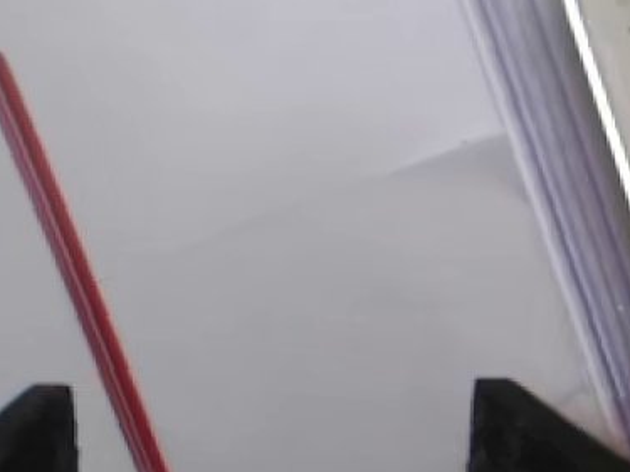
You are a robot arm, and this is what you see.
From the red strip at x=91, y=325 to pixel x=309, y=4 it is 136 mm.
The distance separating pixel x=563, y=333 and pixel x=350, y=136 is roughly 99 mm.
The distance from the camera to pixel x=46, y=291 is 292 mm.
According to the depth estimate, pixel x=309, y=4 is 275 mm from the camera.
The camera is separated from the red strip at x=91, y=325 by 293 mm.
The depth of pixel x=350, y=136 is 280 mm.
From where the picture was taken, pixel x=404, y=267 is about 286 mm away.
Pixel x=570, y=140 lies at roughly 276 mm from the camera.
